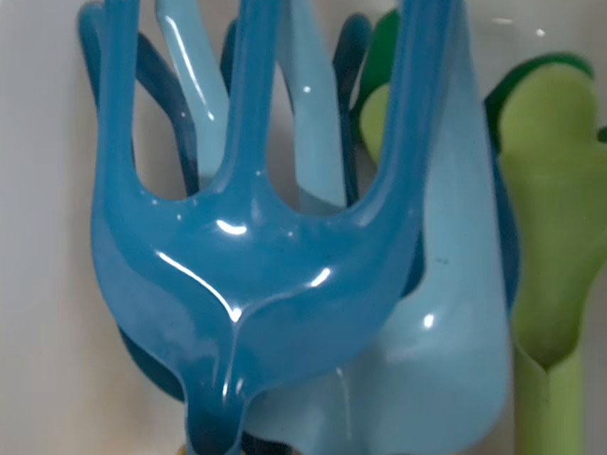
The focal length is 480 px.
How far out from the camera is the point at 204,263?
0.089 meters

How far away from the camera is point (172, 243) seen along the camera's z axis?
8.9 cm

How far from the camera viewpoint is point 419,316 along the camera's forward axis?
102 mm

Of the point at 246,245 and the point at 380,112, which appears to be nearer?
the point at 246,245

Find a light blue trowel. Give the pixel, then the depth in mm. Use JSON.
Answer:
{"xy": [434, 326], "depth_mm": 102}

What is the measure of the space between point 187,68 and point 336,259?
1.88 inches

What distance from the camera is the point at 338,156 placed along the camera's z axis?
105 mm

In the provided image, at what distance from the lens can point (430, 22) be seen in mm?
97

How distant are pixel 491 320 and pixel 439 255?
0.015m

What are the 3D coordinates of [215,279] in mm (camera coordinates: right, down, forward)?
(-17, 9, 89)

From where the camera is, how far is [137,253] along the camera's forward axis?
3.47 inches

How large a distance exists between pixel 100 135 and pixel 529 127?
0.090 metres

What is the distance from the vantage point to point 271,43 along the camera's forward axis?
0.311ft

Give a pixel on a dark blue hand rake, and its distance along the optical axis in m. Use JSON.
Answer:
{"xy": [248, 274], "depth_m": 0.090}

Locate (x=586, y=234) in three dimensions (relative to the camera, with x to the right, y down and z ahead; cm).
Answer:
(5.9, 0.2, 12.1)

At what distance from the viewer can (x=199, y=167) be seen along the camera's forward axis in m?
0.102
